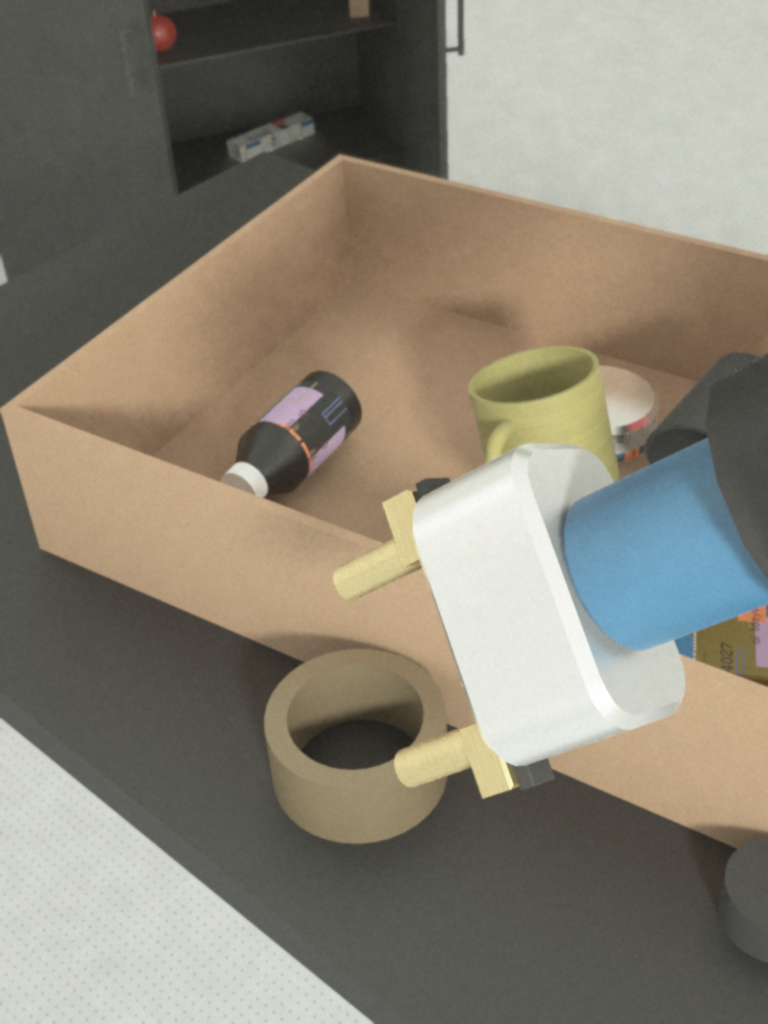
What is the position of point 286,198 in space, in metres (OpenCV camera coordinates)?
(-0.077, -0.246, 1.052)

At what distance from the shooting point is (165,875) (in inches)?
69.91

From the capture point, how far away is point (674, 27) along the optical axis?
3.905 metres

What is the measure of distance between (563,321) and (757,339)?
15.9 centimetres

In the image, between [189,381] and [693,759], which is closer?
[693,759]

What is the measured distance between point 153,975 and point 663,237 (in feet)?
3.759

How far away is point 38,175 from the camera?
2.399 metres

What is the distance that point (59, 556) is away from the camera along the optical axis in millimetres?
924

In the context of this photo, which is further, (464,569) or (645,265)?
(645,265)

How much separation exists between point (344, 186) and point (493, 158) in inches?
90.81

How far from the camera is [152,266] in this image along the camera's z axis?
4.000 feet

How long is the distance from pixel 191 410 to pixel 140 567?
0.617 ft

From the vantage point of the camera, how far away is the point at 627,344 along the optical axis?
1.056 m

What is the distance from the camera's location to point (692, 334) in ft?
3.340

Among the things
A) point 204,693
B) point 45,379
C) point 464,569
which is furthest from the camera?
point 45,379

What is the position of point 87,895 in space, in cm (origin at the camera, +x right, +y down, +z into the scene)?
(-38.9, 50.3, 175.8)

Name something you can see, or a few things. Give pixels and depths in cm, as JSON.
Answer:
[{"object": "bottle", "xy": [295, 436], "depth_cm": 93.2}]

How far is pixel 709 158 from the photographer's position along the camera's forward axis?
128.63 inches
